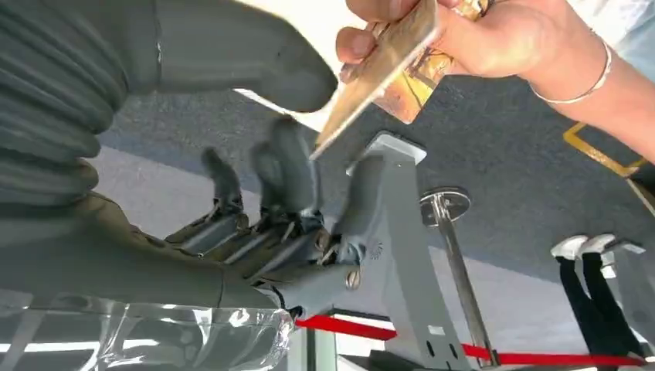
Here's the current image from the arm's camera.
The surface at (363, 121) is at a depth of 150.2cm.
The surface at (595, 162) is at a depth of 175.8cm.
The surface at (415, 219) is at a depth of 142.1cm.
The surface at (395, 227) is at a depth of 133.1cm.
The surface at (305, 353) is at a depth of 345.7cm.
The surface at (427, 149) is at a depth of 165.1cm.
